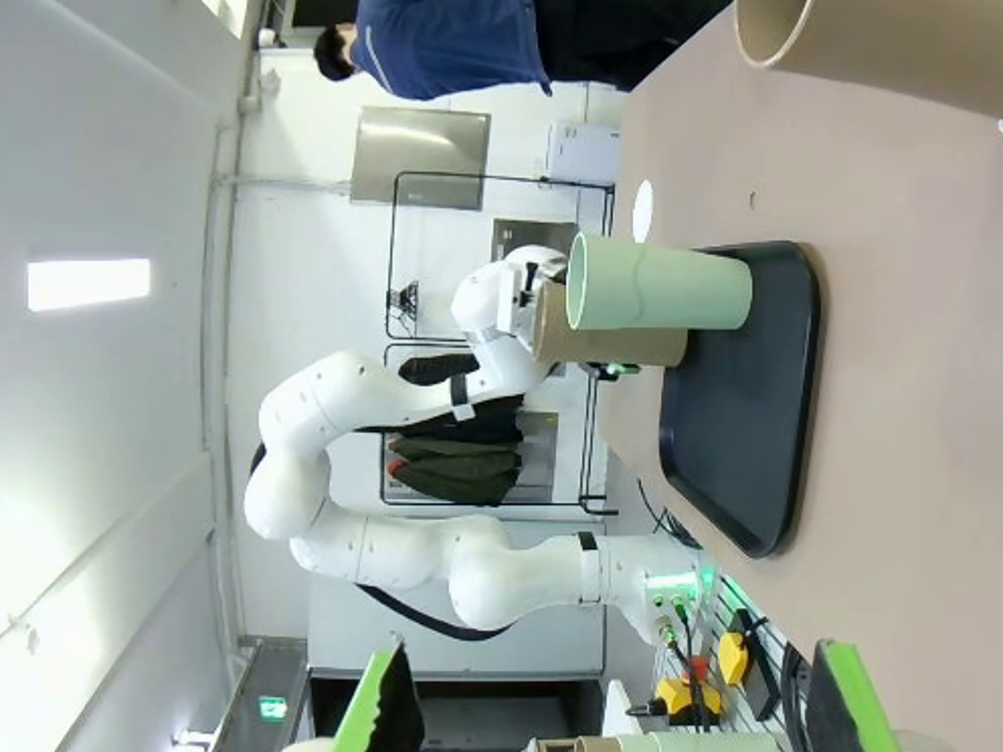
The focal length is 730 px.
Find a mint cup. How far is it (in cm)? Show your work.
Position in the image: (623, 284)
Edge pixels: (659, 247), (659, 326)
Apparent size = 326 − 247 = 79 px
True size ≈ 7.0 cm
Distance = focal length × true size / apparent size = 730 × 7.0 / 79 = 64.7 cm
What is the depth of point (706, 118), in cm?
76.1
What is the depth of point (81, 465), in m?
2.262
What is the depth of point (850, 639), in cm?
47.0
